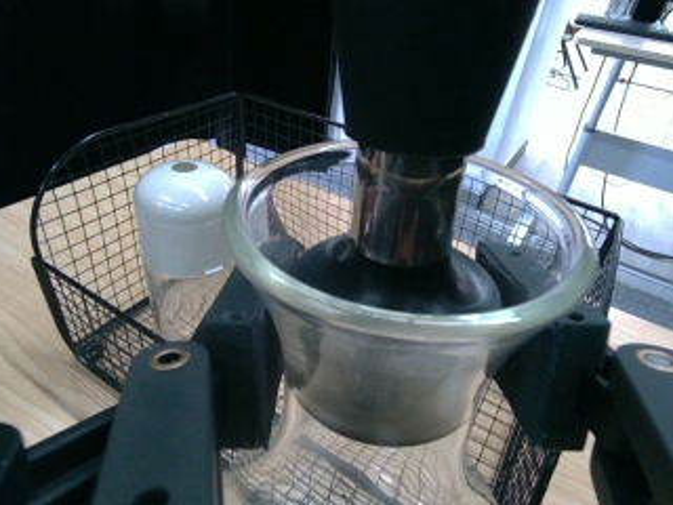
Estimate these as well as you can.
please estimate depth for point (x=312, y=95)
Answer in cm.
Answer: Roughly 159.7 cm.
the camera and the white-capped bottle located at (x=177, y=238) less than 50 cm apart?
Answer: yes
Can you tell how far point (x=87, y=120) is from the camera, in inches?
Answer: About 50.3 in from the camera.
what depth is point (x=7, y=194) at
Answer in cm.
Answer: I'd say 117.4 cm.
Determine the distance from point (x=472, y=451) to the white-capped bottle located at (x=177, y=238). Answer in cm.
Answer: approx 24.8 cm
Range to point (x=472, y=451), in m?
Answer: 0.325 m, roughly.
